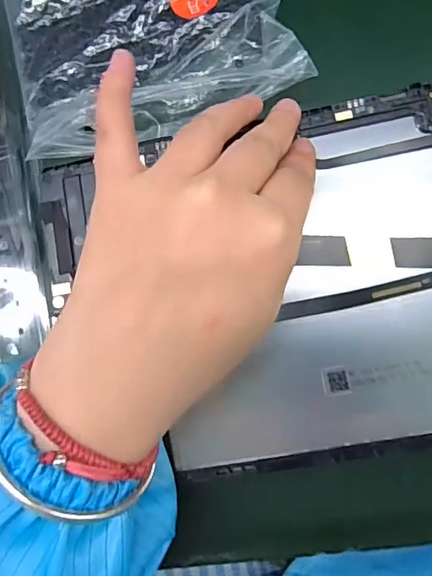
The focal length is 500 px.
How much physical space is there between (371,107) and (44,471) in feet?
0.621

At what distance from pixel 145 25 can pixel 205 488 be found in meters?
0.230

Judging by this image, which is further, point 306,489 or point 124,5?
point 124,5

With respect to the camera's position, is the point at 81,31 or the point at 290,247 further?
the point at 81,31

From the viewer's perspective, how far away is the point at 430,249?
0.211 meters

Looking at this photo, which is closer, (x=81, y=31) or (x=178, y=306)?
(x=178, y=306)

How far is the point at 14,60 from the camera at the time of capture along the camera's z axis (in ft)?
0.851

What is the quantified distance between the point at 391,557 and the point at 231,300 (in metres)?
0.321

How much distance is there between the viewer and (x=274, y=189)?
6.80 inches

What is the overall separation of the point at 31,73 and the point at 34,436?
0.192 meters

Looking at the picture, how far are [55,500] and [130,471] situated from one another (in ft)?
0.077

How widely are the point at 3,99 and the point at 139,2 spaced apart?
0.088 metres

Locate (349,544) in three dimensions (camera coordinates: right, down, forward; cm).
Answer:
(5.9, 11.2, 23.4)

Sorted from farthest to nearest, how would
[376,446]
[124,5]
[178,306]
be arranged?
[124,5] → [376,446] → [178,306]

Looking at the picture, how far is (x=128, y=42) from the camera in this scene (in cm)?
25.2

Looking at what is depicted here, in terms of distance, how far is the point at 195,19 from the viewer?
0.245 meters

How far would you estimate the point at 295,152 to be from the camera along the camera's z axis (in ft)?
0.677

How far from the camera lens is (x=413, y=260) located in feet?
0.690

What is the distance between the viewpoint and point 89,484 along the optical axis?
0.164 m

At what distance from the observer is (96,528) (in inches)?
6.89

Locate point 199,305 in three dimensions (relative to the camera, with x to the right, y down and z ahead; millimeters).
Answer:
(-5, 5, 156)

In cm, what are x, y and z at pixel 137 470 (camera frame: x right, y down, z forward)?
(-2.5, 5.8, 16.9)

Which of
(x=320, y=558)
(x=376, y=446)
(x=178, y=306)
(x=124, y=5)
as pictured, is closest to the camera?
(x=178, y=306)
